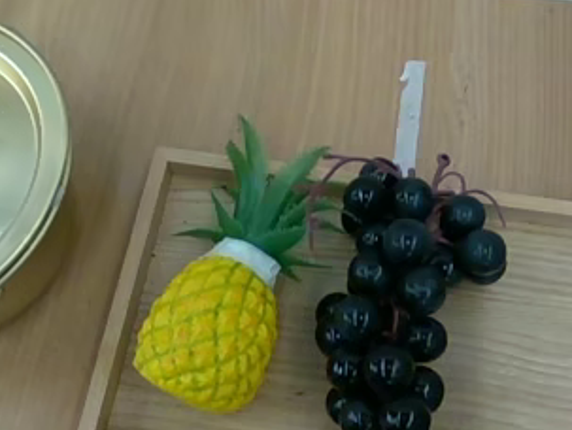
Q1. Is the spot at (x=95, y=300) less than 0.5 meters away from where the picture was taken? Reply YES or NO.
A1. YES

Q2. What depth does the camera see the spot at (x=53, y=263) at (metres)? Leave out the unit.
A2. 0.369

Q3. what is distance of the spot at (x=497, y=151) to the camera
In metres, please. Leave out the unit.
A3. 0.403

